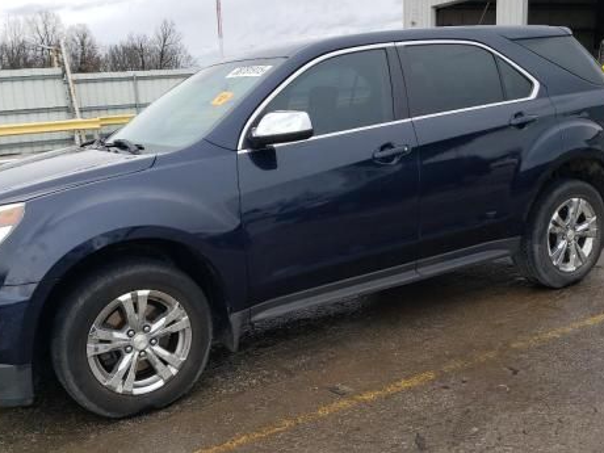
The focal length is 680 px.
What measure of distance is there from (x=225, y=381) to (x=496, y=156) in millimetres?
2172

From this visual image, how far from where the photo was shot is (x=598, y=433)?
2987 mm

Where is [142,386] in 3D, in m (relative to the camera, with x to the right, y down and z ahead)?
(-0.78, 0.79, 3.29)

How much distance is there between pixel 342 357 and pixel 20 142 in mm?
19997

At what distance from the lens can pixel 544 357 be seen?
3.79 meters

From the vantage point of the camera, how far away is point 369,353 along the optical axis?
3977mm

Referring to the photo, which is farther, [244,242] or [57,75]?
[57,75]

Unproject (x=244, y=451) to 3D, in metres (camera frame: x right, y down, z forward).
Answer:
(-0.25, 1.00, 2.98)

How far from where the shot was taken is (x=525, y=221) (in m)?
4.58

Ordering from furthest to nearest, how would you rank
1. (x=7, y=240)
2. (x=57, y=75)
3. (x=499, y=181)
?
(x=57, y=75) > (x=499, y=181) > (x=7, y=240)

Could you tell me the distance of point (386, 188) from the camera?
3.89 metres

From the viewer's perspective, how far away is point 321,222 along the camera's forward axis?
367 centimetres

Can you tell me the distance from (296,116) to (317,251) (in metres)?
0.74

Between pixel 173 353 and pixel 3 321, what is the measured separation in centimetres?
83

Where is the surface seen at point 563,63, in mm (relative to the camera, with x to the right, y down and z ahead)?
(1811, -1125, 4804)

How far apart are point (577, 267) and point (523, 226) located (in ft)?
2.02

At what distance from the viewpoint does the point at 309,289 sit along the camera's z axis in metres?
3.75

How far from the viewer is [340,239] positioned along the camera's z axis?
3.77m

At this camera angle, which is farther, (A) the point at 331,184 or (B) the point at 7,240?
(A) the point at 331,184

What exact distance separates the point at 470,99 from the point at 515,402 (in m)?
1.94

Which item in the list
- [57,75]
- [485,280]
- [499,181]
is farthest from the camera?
[57,75]

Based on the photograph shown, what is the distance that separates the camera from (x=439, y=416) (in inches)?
126

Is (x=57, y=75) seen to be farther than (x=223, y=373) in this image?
Yes
